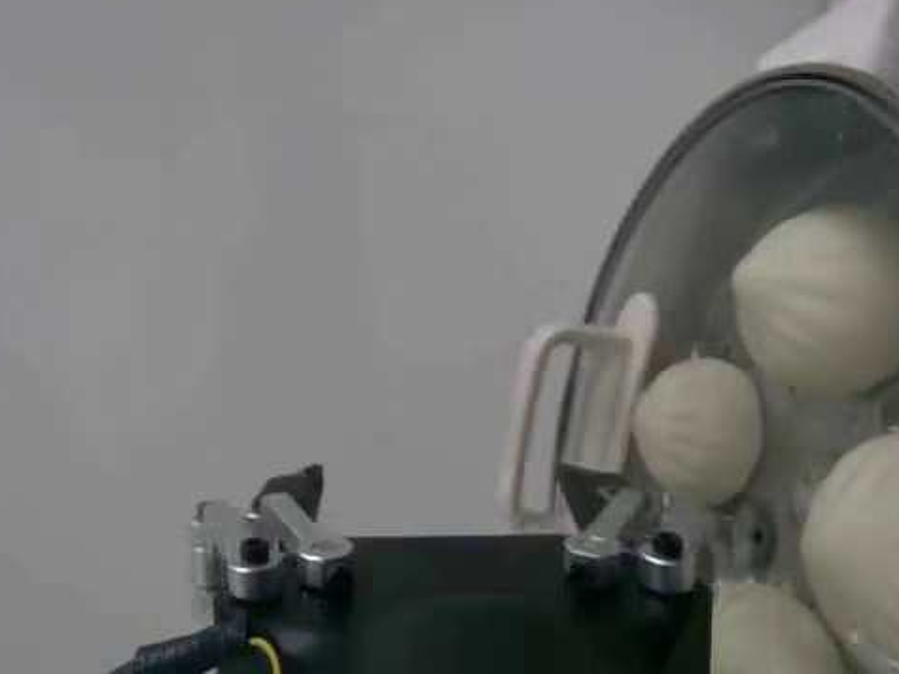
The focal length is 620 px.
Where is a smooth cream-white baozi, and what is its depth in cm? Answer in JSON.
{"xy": [835, 300], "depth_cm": 22.9}
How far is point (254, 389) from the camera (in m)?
0.558
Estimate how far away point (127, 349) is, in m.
0.552
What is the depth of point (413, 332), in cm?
56.2
